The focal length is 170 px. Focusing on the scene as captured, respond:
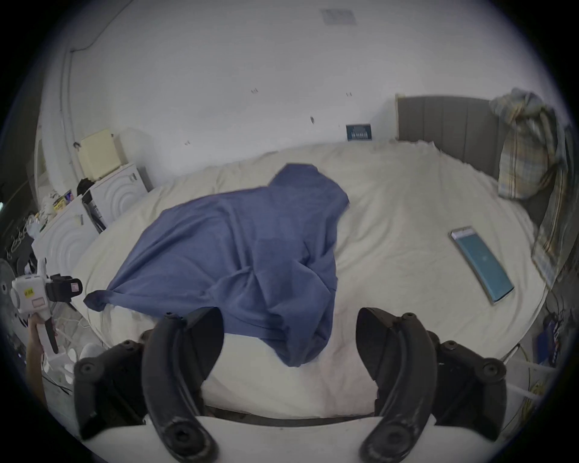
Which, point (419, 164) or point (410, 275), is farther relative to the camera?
point (419, 164)

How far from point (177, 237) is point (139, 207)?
2.554 ft

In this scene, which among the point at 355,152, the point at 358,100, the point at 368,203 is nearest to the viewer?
the point at 368,203

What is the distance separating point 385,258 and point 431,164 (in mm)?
484

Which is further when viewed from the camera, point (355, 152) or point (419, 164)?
point (355, 152)

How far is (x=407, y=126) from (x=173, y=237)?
3.955 ft

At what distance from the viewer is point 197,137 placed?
3.515ft

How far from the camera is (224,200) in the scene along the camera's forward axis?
46.0 cm

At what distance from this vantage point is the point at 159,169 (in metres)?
1.241

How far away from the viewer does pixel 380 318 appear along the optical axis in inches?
3.01

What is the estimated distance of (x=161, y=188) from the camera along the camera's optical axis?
102.3cm

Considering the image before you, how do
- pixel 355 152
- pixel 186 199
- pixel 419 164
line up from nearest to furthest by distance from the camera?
pixel 419 164 → pixel 186 199 → pixel 355 152

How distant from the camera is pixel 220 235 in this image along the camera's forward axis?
1.104 ft

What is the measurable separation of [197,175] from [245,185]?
2.115 feet

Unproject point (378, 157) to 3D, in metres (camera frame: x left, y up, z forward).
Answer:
(-0.344, 0.284, 0.564)

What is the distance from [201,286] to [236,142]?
1.154m

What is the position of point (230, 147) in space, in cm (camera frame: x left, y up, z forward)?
(43.8, 61.9, 112.4)

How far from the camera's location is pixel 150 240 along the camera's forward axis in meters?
0.392

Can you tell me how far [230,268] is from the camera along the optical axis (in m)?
0.258

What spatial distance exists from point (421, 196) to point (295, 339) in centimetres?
39.4

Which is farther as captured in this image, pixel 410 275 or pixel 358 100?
pixel 358 100

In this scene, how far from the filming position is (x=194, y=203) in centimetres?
50.6

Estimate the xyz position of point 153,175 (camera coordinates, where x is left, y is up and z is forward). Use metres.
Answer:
(1.327, 0.546, 1.279)
